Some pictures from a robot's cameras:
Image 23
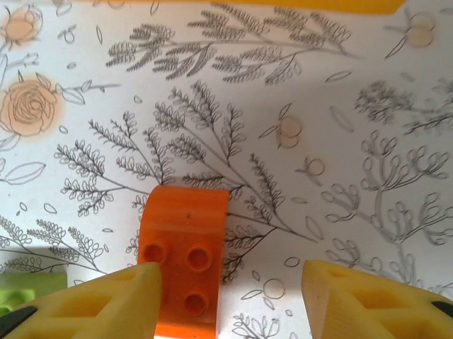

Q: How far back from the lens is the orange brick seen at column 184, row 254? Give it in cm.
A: ~10.1 centimeters.
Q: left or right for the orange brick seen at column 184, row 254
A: Left.
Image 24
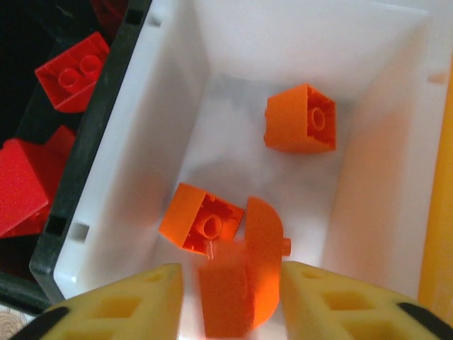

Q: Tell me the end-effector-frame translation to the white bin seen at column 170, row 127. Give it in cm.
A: 3.1 centimeters to the left; 3.1 centimeters up; 7.1 centimeters forward.
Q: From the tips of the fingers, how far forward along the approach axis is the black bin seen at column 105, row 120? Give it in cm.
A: ~3.5 centimeters.
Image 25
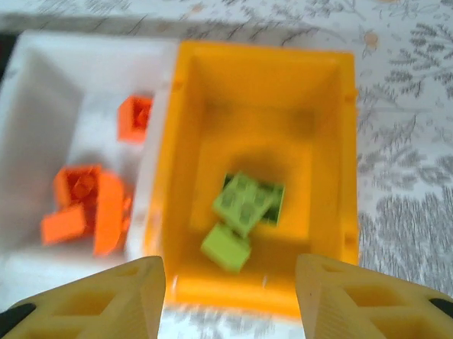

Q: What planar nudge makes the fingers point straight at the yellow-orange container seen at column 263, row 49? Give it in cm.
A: 2.5 centimeters to the right; 5.1 centimeters up.
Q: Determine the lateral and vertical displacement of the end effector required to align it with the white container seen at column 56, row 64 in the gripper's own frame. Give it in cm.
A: 13.7 centimeters to the left; 3.8 centimeters up.
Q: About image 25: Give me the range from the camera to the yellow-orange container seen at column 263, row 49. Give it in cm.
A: ~20.4 centimeters.
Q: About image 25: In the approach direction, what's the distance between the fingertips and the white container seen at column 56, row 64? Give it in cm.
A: ~17.8 centimeters.
